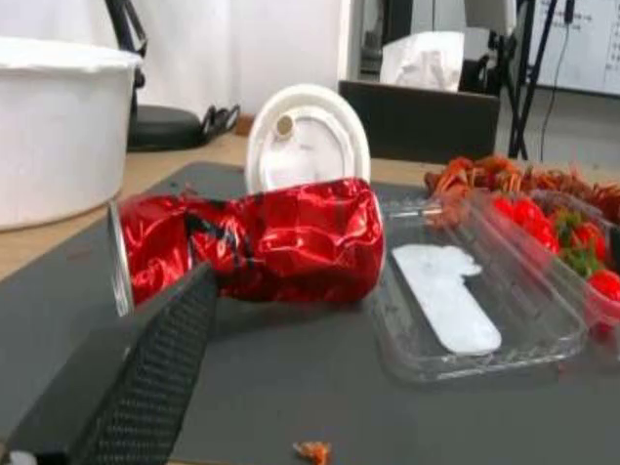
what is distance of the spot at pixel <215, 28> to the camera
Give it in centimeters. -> about 76.1 cm
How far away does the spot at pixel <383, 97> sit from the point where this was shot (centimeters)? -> about 63.3 cm
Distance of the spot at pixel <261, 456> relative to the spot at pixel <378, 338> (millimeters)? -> about 88 mm
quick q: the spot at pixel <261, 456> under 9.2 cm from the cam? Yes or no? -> no
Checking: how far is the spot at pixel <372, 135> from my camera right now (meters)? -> about 0.646 m
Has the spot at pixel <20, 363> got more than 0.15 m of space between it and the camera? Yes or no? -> yes
